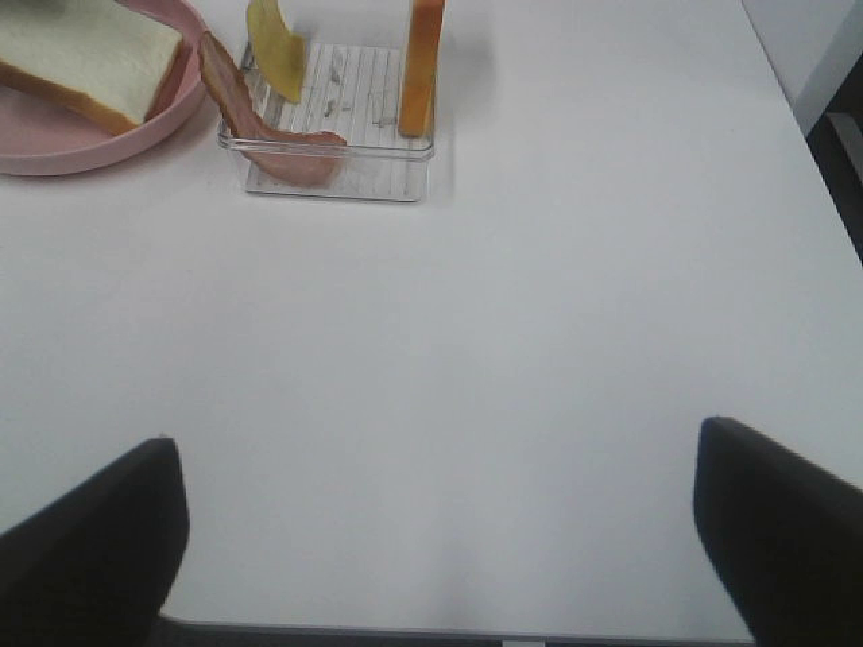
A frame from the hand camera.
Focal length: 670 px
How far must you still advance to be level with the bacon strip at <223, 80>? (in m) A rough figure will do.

around 0.33 m

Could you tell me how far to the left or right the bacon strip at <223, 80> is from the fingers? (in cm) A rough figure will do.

left by 12 cm

